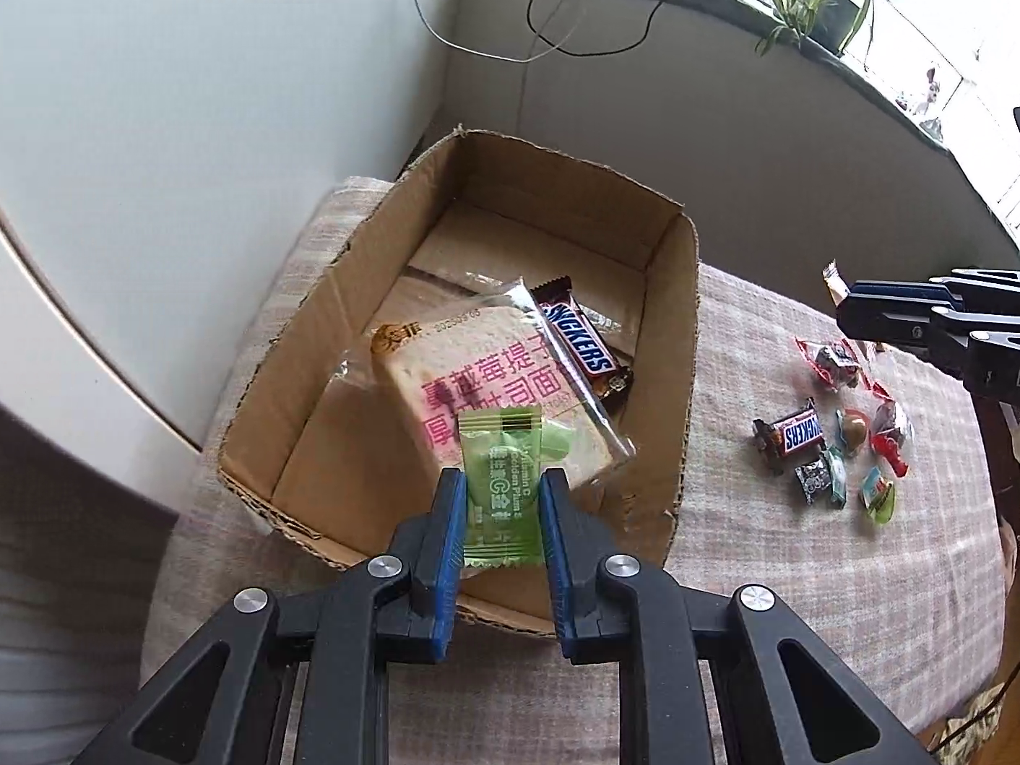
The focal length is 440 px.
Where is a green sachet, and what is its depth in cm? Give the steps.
Location: (501, 487)
Edge pixels: (499, 408), (507, 566)
Span in the image = √((507 - 499)² + (566 - 408)²) = 158 px
Real span ≈ 4.6 cm
Depth = focal length · real span / span in the image = 440 · 4.6 / 158 = 12.8 cm
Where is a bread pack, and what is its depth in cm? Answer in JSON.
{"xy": [469, 386], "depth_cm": 19.2}
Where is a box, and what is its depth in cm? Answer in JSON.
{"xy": [685, 350], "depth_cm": 20.8}
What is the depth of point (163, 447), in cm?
16.4
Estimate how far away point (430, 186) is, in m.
0.263
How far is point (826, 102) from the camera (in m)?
0.454
